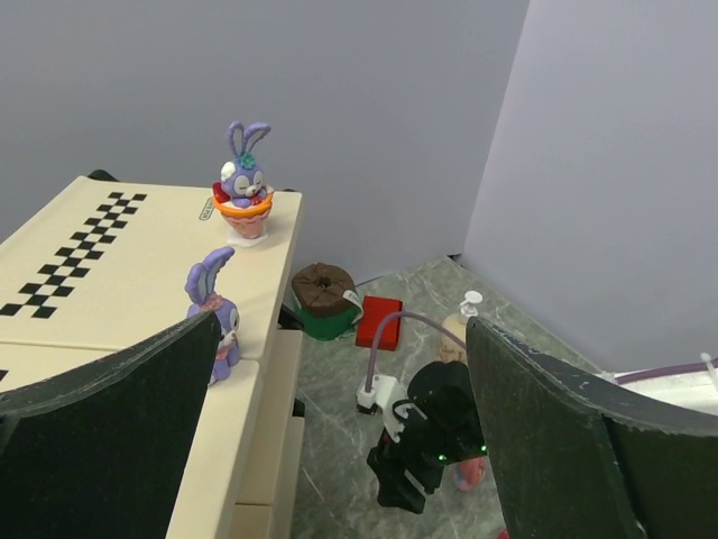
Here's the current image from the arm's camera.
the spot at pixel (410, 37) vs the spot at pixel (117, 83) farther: the spot at pixel (410, 37)
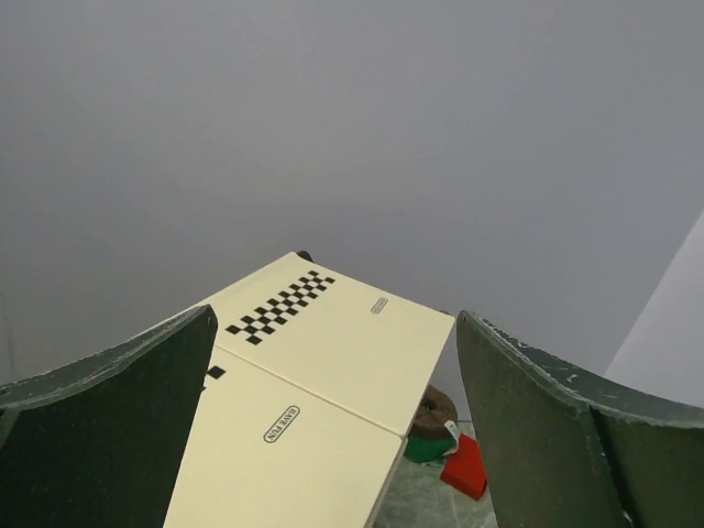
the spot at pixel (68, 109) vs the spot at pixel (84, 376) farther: the spot at pixel (68, 109)
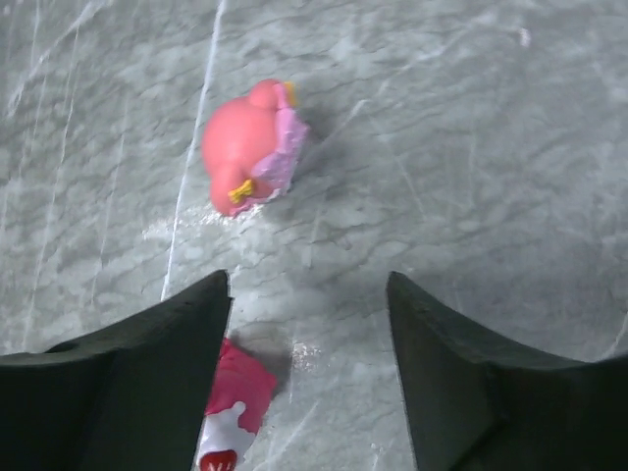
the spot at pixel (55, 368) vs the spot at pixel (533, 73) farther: the spot at pixel (533, 73)
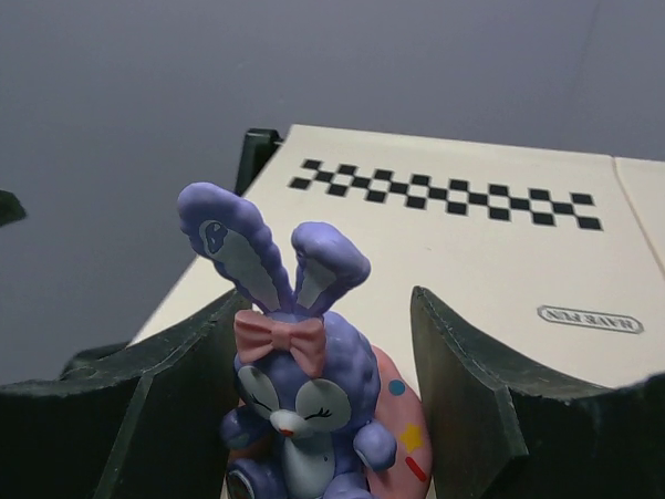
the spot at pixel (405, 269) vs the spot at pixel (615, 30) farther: the spot at pixel (615, 30)
